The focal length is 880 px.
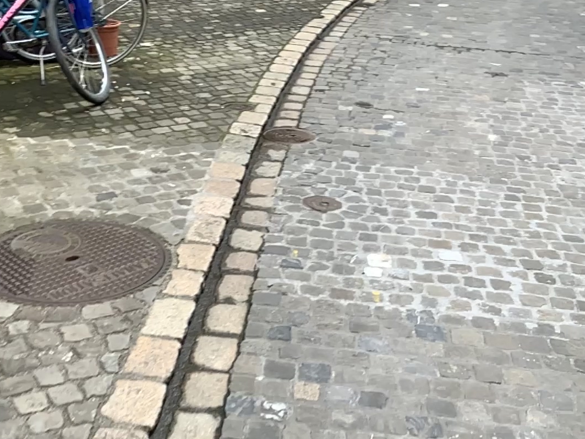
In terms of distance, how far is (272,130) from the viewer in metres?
4.86

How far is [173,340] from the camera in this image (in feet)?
9.07

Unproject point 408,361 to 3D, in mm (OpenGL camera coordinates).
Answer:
(369, -450, -2846)

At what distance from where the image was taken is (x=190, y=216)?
365 cm

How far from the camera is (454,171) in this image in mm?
4505

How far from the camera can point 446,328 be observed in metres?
3.06

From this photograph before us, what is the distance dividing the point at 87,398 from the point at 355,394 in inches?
31.0

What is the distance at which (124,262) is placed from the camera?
3232 mm

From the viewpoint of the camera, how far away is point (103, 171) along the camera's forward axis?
4.08 meters

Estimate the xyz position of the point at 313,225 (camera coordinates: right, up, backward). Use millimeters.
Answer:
(91, -22, -3782)

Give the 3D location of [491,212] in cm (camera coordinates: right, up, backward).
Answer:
(90, 3, -404)

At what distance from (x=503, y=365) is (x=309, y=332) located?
0.63 m

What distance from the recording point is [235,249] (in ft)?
11.5

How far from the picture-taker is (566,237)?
12.6 feet
